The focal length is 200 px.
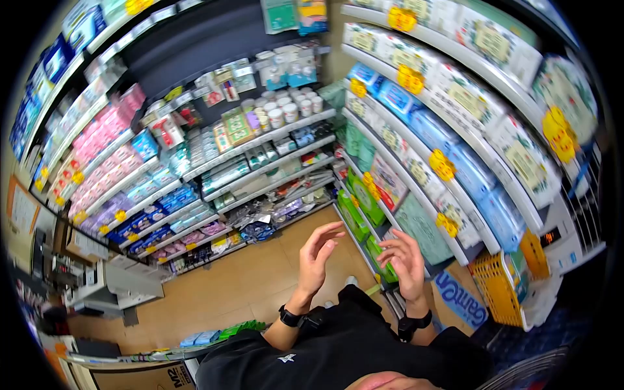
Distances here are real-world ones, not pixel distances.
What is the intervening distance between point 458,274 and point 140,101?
1.683 meters

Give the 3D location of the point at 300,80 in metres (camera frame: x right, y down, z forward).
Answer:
(-0.036, -0.549, 0.858)

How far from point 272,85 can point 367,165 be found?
0.657m

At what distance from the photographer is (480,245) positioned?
522 millimetres

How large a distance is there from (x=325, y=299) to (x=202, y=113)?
1616 millimetres

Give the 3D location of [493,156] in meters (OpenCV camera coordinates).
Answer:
(0.434, -0.090, 0.313)

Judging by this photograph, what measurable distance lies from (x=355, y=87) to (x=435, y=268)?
90.4 centimetres

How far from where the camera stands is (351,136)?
1076 mm

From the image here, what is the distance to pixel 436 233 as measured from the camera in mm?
704

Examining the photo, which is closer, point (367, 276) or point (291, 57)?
point (291, 57)

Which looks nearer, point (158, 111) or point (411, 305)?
point (411, 305)

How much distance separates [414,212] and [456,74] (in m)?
0.602

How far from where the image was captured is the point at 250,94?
98.8 cm

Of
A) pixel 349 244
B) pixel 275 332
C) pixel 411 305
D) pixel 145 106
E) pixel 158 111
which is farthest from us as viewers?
pixel 349 244

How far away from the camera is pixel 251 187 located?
4.071 ft

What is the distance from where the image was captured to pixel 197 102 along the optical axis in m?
0.821

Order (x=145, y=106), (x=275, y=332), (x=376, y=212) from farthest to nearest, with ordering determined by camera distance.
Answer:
(x=376, y=212), (x=145, y=106), (x=275, y=332)

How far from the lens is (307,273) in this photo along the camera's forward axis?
35.7 cm

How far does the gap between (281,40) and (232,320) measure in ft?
7.013

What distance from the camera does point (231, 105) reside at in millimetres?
1017

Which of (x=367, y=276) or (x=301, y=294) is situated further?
(x=367, y=276)

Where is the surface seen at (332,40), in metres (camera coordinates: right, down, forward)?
(0.134, -0.856, 0.869)

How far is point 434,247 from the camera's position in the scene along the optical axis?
75.3cm
